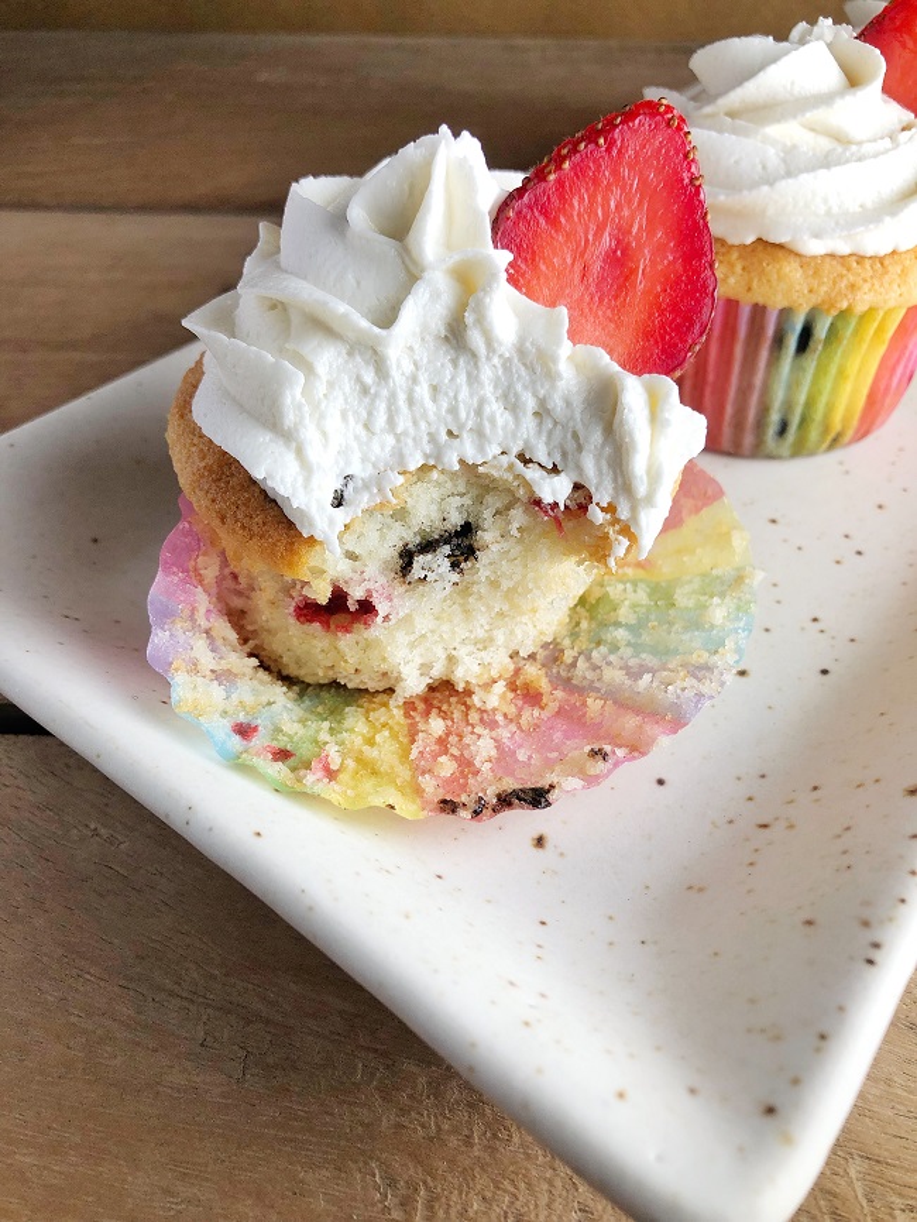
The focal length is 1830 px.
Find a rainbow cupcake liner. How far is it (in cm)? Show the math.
Pixel: (487, 726)
Endpoints: (182, 713), (745, 641)
Span in pixels = sqrt((745 - 182)**2 + (713 - 641)**2) = 568 px
Actual span ~ 8.3 cm
Distance = focal length * actual span / span in pixels = 1830 * 8.3 / 568 = 26.7 cm
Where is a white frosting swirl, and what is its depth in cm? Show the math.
Pixel: (419, 357)
Endpoints: (229, 294), (690, 455)
Span in pixels = sqrt((690 - 229)**2 + (455 - 294)**2) = 488 px
Actual span ~ 6.6 cm
Distance = focal length * actual span / span in pixels = 1830 * 6.6 / 488 = 24.8 cm
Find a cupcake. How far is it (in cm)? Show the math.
Pixel: (454, 480)
Endpoints: (359, 802), (596, 124)
Span in pixels = sqrt((596 - 359)**2 + (802 - 124)**2) = 718 px
Actual span ~ 10.0 cm
Distance = focal length * actual span / span in pixels = 1830 * 10.0 / 718 = 25.5 cm
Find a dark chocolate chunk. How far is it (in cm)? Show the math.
Pixel: (435, 545)
Endpoints: (398, 566), (473, 539)
Span in pixels = sqrt((473 - 398)**2 + (566 - 539)**2) = 80 px
Actual span ~ 1.1 cm
Distance = focal length * actual span / span in pixels = 1830 * 1.1 / 80 = 25.2 cm
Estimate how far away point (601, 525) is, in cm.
25.6
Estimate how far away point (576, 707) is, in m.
0.27
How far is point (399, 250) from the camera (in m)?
0.25
